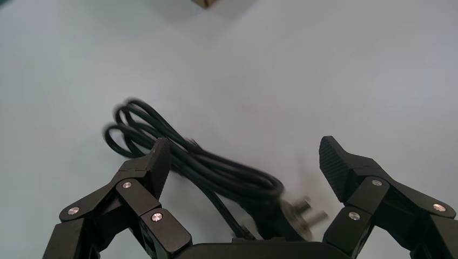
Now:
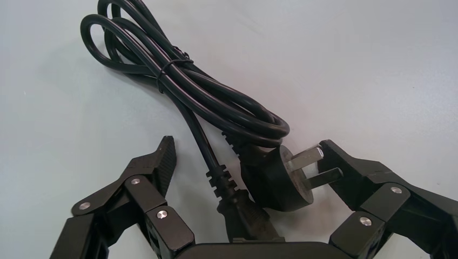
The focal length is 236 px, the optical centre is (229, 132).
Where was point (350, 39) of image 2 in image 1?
[316, 115]
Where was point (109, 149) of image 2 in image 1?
hidden
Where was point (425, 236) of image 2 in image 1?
on the gripper
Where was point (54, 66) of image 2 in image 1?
[81, 163]
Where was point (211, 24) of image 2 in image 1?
[207, 113]
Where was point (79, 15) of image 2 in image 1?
[95, 115]
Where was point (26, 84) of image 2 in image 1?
[59, 182]
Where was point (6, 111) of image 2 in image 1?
[45, 209]
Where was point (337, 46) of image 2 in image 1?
[307, 122]
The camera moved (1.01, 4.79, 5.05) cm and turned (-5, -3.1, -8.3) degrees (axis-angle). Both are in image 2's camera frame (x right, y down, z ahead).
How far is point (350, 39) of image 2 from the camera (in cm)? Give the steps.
Same point in image 1: (316, 115)
Lens distortion: small
With the camera's turn undone = (316, 115) rotated by (5, 3.1, 8.3) degrees = (335, 108)
Parallax in y = 108 - 39 = 69 px
Pixels from centre = 108 - 132 = -24 px
Depth = (focal length · move down - pixels from centre · move ahead) / parallax = (236 · 4.79 - (-24) · 5.05) / 69 = (1130.44 - (-121.2)) / 69 = 1251.64 / 69 = 18.1 cm
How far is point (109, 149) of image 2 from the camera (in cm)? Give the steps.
Same point in image 1: hidden, so can't triangulate
Estimated depth ≈ 17.4 cm
